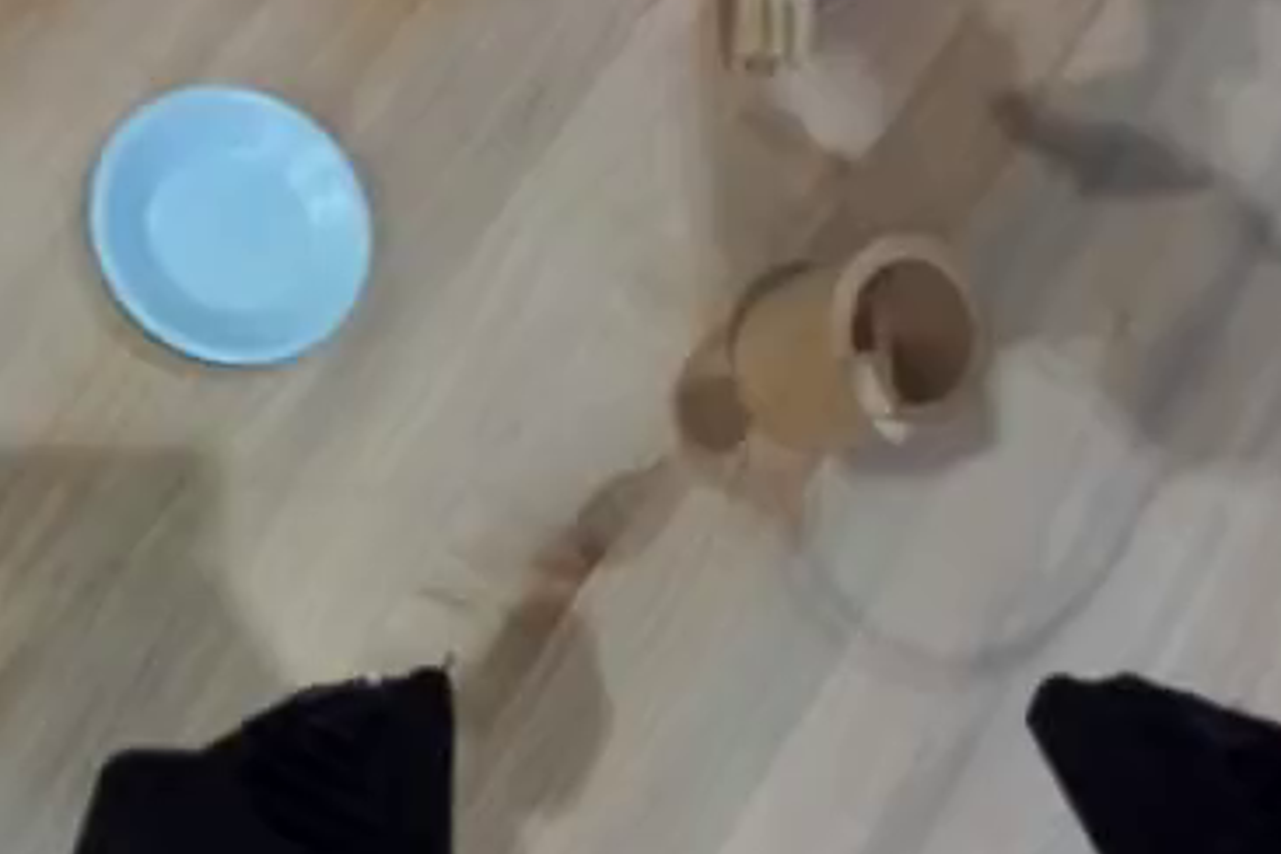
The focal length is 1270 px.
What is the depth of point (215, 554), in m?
0.373
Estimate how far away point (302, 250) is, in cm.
37.6
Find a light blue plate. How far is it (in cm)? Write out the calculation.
Pixel: (232, 225)
Endpoints: (89, 225), (372, 225)
Size in the image = 372 − 89 = 283 px
Actual size ≈ 8.1 cm
Depth = focal length × actual size / size in the image = 1270 × 8.1 / 283 = 36.3 cm
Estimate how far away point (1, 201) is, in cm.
35.4
